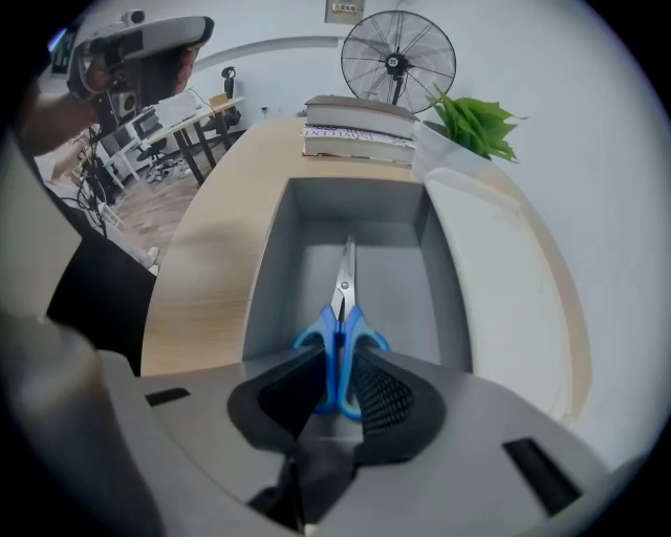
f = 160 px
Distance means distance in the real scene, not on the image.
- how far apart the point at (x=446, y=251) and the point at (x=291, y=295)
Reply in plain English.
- My estimate is 5.2 inches.
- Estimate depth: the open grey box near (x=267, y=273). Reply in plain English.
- The camera is 3.9 inches from the open grey box near (x=267, y=273).
